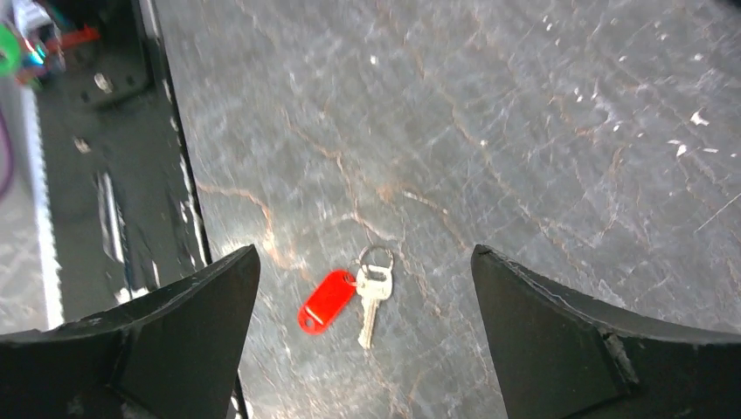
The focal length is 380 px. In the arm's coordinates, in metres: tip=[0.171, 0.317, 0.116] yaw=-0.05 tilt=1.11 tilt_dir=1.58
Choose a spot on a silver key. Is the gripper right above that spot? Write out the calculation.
Silver key: at (374, 290)
Spot straight below the gripper: (385, 271)
Gap right in the image ≈ -0.008 m
Gap up in the image ≈ -0.012 m
Image right, in the arm's axes = (cos(yaw), sin(yaw)) = (cos(-0.05), sin(-0.05)) = (0.999, -0.050)
Image up, in the arm's axes = (-sin(yaw), cos(yaw)) = (0.050, 0.999)
Move = gap right × image right + gap up × image up = -0.008 × (0.999, -0.050) + (-0.012) × (0.050, 0.999) = (-0.009, -0.012) m
Goal = tip + move = (0.171, 0.317) + (-0.009, -0.012) = (0.162, 0.305) m
Length of the move = √((-0.009)² + (-0.012)²) = 0.015 m
Lined up (within 0.02 m)? 0.015 < 0.02, so yes
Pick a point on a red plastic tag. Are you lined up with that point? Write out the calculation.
Red plastic tag: at (330, 297)
Spot straight below the gripper: (385, 271)
Gap right in the image ≈ -0.037 m
Gap up in the image ≈ -0.017 m
Image right, in the arm's axes = (cos(yaw), sin(yaw)) = (cos(-0.05), sin(-0.05)) = (0.999, -0.050)
Image up, in the arm's axes = (-sin(yaw), cos(yaw)) = (0.050, 0.999)
Move = gap right × image right + gap up × image up = -0.037 × (0.999, -0.050) + (-0.017) × (0.050, 0.999) = (-0.038, -0.015) m
Goal = tip + move = (0.171, 0.317) + (-0.038, -0.015) = (0.133, 0.302) m
Length of the move = √((-0.038)² + (-0.015)²) = 0.041 m
Lined up (within 0.02 m)? 0.041 ≥ 0.02, so no
